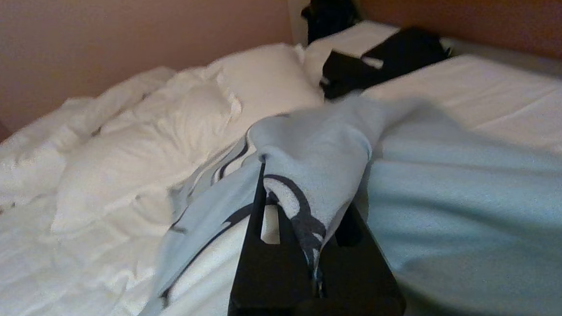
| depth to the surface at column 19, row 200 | 129.3 centimeters. |
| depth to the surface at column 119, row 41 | 203.3 centimeters. |
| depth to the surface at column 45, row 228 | 108.2 centimeters. |
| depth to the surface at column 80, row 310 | 69.7 centimeters. |
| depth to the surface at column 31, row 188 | 125.6 centimeters. |
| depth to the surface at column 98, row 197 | 104.5 centimeters. |
